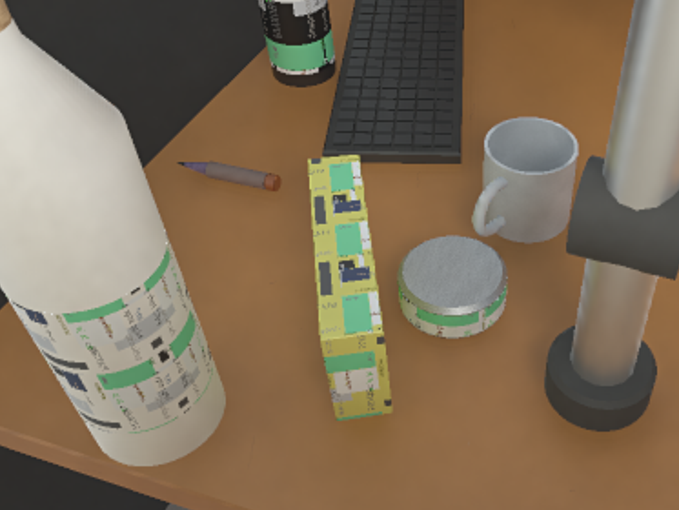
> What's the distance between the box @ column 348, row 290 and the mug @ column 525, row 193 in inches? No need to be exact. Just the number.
8
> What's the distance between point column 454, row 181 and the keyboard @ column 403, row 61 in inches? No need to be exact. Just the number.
8
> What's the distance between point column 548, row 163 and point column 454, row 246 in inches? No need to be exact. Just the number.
5
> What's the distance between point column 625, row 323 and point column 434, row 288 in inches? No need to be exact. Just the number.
7
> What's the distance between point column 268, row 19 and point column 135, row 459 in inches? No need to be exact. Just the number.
18
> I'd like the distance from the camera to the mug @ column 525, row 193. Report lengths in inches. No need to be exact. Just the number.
25
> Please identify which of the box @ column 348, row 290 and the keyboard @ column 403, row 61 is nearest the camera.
box
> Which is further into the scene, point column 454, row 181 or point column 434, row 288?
point column 454, row 181
